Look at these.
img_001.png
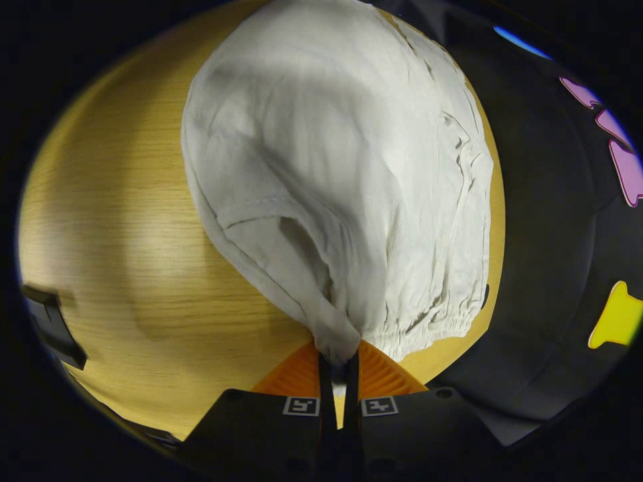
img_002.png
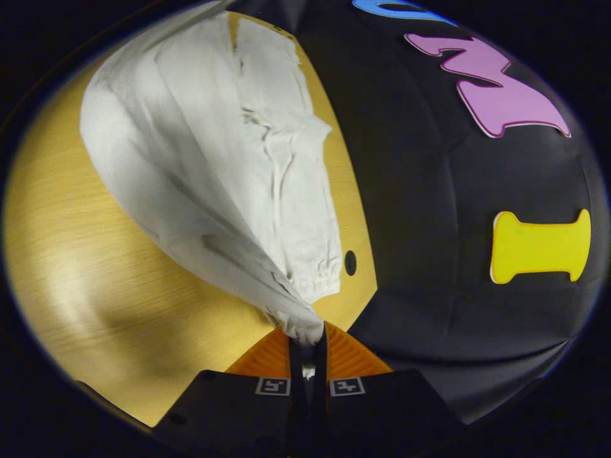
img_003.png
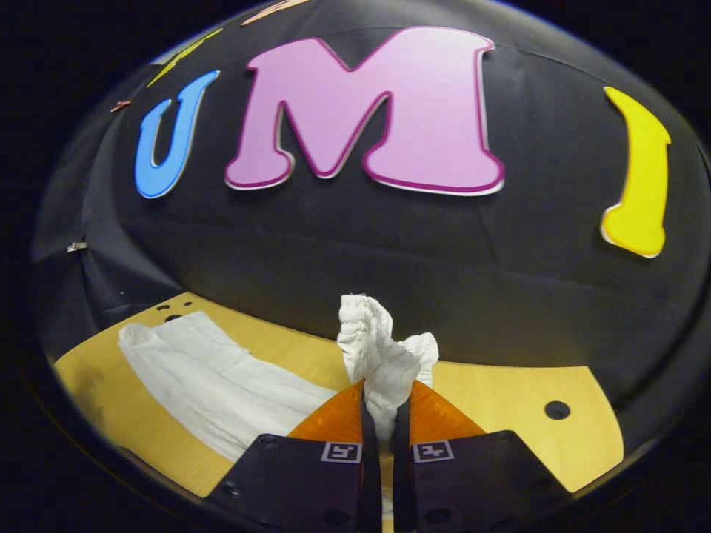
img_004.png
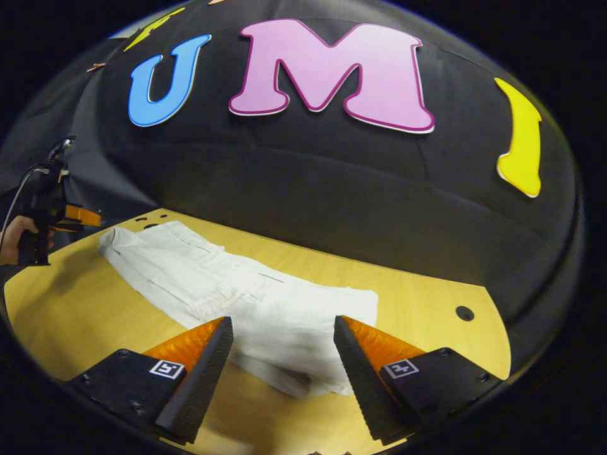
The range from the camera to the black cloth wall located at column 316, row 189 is 37 centimetres.
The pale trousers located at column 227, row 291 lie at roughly 30 centimetres from the camera.
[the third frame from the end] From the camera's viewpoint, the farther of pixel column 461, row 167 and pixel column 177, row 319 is pixel column 461, row 167.
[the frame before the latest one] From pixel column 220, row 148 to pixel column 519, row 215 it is 44 centimetres.
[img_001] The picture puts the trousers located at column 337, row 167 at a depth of 12 centimetres.
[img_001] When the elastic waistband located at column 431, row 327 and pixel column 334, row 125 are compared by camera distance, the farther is the elastic waistband located at column 431, row 327.
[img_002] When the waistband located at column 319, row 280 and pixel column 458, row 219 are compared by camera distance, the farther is pixel column 458, row 219.
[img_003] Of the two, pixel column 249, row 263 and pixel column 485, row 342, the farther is pixel column 249, row 263.
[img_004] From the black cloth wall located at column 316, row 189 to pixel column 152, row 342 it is 39 centimetres.
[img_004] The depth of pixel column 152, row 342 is 17 centimetres.
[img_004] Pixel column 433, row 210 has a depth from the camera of 31 centimetres.
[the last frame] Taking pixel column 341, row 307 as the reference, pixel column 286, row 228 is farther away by 16 centimetres.
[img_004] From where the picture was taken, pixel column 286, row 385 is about 16 centimetres away.
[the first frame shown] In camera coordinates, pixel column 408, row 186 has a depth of 15 centimetres.
